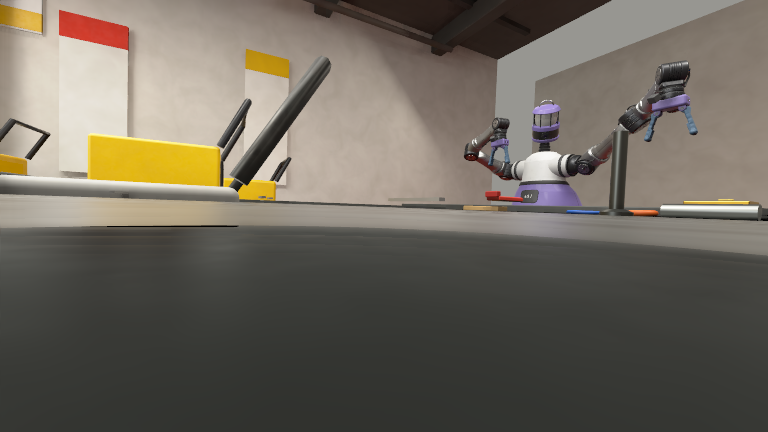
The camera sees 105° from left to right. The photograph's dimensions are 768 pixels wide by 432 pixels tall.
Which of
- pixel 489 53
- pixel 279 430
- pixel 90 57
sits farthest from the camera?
pixel 489 53

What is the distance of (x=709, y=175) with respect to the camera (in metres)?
4.87

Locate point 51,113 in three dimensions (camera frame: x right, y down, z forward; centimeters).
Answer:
(-378.9, -116.8, 338.0)

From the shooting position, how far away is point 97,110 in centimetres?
351.7

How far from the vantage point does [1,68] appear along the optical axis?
3188 mm

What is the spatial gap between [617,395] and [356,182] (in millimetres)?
5159

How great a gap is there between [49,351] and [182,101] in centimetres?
489.4

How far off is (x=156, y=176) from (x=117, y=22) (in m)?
3.50

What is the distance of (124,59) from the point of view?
3611mm

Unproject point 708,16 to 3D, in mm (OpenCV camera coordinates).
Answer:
(5372, -3302, 4910)

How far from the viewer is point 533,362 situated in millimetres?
102

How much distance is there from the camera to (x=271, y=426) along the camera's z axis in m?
0.07

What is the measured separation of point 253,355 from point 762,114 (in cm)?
727.0

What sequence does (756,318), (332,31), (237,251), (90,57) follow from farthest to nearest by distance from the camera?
(332,31) → (90,57) → (237,251) → (756,318)

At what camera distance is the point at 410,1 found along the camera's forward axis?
4.86m

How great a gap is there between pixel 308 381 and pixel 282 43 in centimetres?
538.3

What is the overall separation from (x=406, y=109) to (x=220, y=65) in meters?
3.07

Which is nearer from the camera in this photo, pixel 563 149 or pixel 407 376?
pixel 407 376

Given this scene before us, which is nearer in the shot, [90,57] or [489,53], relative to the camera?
[90,57]

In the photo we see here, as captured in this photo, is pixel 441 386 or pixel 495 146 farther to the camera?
pixel 495 146

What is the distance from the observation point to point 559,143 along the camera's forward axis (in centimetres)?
707.4

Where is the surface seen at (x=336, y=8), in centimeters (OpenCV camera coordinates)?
(-70.1, -306.2, 437.7)

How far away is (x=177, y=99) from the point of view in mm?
3925
